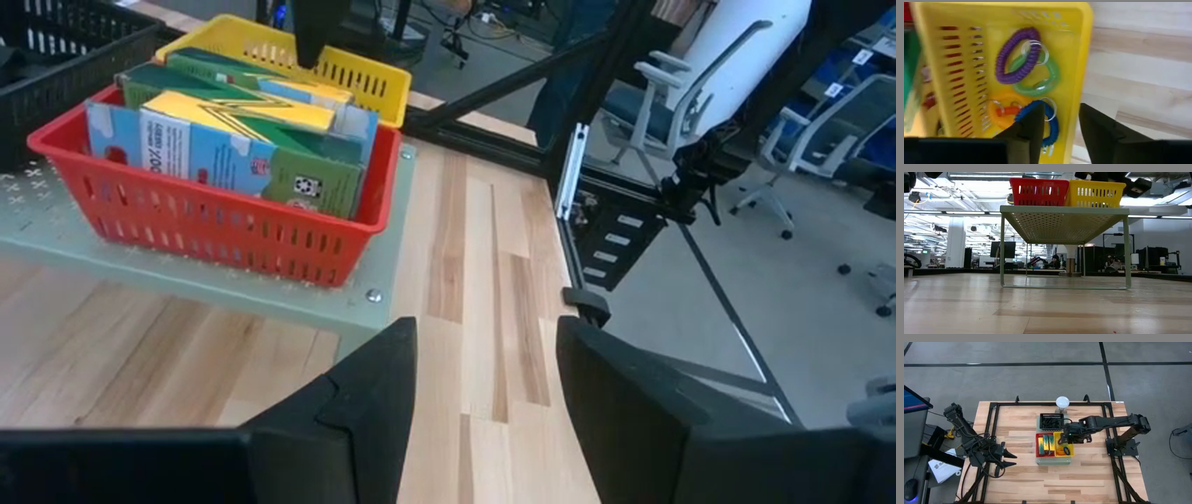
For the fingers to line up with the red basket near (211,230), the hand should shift 12.9 centimetres to the left.
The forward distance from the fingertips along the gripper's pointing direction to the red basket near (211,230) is 11.7 centimetres.
